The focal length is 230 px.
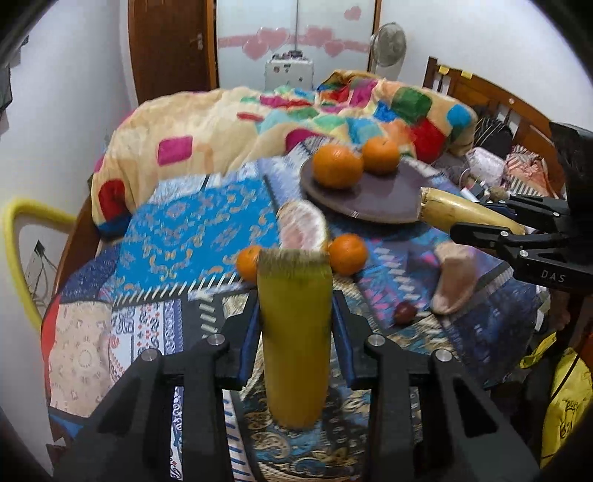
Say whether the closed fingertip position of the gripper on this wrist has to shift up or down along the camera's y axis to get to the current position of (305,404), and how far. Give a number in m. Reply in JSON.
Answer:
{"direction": "down", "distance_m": 0.061}

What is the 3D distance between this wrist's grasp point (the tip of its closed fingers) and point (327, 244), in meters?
0.092

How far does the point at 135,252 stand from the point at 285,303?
0.760 feet

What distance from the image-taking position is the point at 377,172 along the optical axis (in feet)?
1.078

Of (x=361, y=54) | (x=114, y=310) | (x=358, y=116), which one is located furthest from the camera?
(x=361, y=54)

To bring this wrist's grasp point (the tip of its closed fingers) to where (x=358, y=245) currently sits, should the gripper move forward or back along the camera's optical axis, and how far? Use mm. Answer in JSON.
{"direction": "forward", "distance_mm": 67}

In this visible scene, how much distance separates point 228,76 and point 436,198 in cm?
205.0

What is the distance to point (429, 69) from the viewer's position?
1113 millimetres

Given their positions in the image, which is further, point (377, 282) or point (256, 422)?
point (377, 282)

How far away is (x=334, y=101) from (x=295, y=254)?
107.8 centimetres

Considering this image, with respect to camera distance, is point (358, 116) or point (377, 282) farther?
point (358, 116)

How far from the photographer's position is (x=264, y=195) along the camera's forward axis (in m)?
0.296

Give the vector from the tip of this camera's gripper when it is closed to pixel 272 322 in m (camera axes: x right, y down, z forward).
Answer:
(-0.011, 0.003, -0.033)

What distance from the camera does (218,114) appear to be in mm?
594

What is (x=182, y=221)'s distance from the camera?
259 millimetres

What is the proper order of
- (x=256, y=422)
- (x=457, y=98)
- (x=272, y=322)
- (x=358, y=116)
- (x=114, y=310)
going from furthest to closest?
(x=457, y=98), (x=358, y=116), (x=114, y=310), (x=256, y=422), (x=272, y=322)

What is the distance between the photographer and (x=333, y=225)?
0.256 metres

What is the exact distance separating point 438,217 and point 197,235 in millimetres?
246

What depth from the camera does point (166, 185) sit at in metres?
0.389

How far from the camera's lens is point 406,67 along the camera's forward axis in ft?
4.454

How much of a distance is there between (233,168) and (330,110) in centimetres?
41.0

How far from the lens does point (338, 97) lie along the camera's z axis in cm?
94.2

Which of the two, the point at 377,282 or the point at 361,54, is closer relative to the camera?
the point at 377,282

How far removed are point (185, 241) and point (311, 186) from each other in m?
0.168

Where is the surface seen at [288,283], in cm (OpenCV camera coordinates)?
(-0.4, 1.8, 9.3)

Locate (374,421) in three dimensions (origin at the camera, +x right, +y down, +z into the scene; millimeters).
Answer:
(21, 50, 44)

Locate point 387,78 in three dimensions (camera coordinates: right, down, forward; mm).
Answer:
(819, -1464, 1575)
